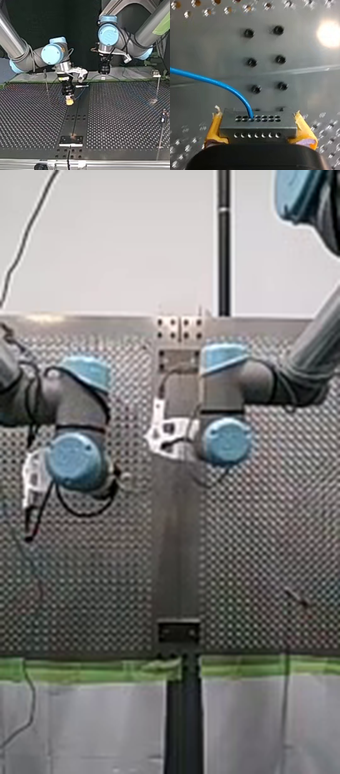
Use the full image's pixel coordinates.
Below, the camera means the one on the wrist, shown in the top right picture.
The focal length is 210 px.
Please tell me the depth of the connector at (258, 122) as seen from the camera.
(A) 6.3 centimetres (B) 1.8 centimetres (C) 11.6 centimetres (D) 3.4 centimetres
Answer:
C
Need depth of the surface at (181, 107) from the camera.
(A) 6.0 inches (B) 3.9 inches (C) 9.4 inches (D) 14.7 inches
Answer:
C
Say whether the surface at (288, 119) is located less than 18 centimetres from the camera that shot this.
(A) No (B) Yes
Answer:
B
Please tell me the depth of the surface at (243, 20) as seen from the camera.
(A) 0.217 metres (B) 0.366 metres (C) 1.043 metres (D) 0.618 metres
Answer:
A
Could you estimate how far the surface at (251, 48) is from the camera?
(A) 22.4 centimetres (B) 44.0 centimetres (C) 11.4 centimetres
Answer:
A
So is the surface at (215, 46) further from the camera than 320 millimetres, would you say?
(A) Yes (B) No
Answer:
B
